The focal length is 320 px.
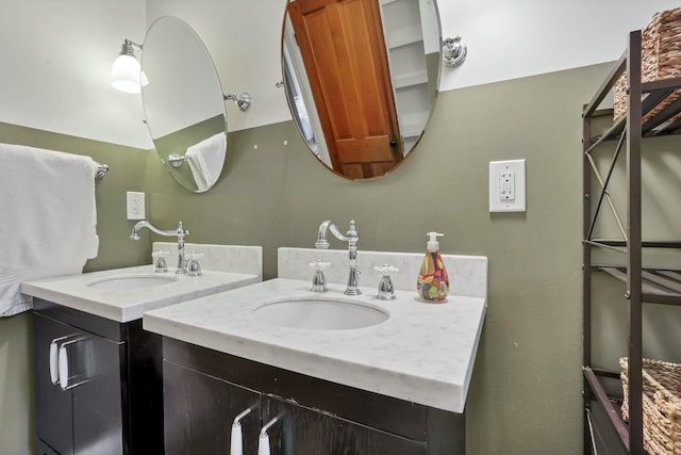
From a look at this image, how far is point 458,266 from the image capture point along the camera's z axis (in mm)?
858

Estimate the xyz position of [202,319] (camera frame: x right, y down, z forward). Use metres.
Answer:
(-0.29, 0.19, 0.68)

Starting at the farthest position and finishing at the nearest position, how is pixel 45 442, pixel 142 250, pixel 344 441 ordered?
pixel 142 250, pixel 45 442, pixel 344 441

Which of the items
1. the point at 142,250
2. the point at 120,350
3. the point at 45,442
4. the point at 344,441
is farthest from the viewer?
the point at 142,250

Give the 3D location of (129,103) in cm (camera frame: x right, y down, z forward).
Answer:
(-96, -56, 147)

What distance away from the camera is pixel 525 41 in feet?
2.61

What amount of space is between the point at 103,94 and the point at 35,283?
2.68ft

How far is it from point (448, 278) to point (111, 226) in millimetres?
1394

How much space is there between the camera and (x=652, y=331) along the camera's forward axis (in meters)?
0.69

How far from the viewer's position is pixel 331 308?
89cm

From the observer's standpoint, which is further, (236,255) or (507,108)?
(236,255)

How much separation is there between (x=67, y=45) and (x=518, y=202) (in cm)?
170

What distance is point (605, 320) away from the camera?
29.0 inches

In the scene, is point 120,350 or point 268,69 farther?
point 268,69

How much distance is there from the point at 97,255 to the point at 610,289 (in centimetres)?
173

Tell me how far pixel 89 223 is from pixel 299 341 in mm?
1150

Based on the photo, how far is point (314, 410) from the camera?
20.7 inches

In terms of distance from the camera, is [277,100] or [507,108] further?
[277,100]

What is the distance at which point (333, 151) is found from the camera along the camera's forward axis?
3.43ft

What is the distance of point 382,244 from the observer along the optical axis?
0.99 meters

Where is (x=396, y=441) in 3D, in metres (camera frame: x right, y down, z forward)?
(0.08, 0.31, 0.46)

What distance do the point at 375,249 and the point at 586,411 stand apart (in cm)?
63

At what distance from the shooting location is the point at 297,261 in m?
1.11
